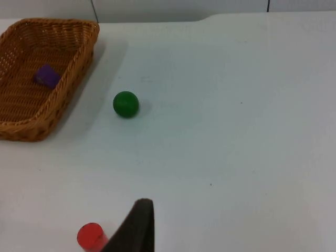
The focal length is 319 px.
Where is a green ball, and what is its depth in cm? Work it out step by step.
Position in the image: (126, 104)
Opposite edges: (126, 91), (126, 118)
Apparent size = 118 - 91 = 27 px
Physical size: about 4.5 cm
Depth = focal length * physical size / apparent size = 319 * 4.5 / 27 = 53.2 cm
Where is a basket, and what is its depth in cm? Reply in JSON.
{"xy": [79, 63], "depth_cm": 57.6}
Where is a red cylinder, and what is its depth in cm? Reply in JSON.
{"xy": [90, 236], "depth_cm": 35.7}
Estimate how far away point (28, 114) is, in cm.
57.0
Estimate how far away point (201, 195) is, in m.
0.439
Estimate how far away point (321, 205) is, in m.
0.411
